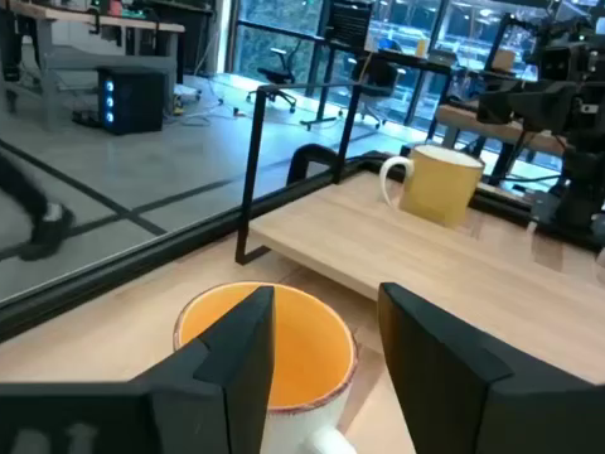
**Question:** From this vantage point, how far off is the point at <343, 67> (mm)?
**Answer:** approx. 4540 mm

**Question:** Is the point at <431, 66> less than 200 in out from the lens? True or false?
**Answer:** true

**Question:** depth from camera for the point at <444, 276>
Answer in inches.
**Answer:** approx. 15.8 in

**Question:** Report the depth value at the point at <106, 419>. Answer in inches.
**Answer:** approx. 1.4 in

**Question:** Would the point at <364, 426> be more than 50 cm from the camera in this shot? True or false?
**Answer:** false

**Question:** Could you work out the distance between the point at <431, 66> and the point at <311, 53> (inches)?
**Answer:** approx. 65.9 in

